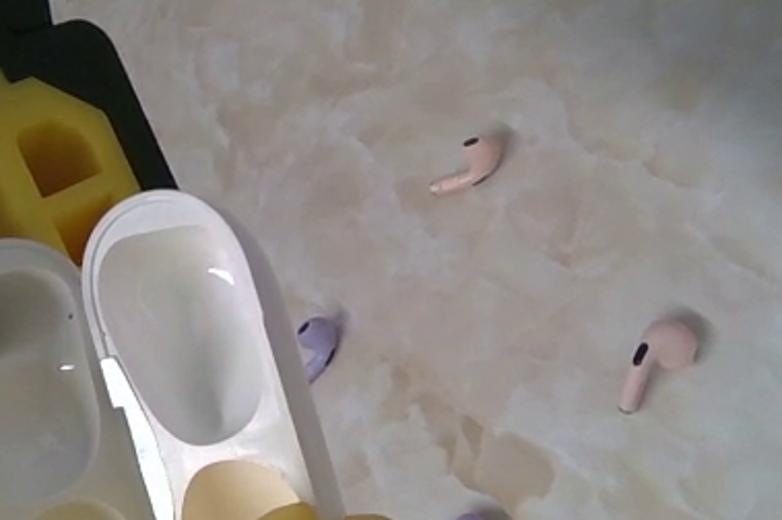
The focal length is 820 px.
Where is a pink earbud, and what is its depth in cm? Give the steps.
Position in the image: (667, 345)
Endpoints: (621, 394), (688, 327)
Size in pixels = √((688 - 621)² + (394 - 327)²) = 95 px
True size ≈ 3.0 cm
Distance from the camera = focal length × true size / size in pixels = 820 × 3.0 / 95 = 25.9 cm
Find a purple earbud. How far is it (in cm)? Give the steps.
Position in the image: (318, 335)
Endpoints: (314, 316), (325, 365)
Size in pixels = √((325 - 314)² + (365 - 316)²) = 50 px
True size ≈ 2.0 cm
Distance from the camera = focal length × true size / size in pixels = 820 × 2.0 / 50 = 32.8 cm
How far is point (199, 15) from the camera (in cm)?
46.5
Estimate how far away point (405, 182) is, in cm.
34.3
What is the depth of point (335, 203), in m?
0.362
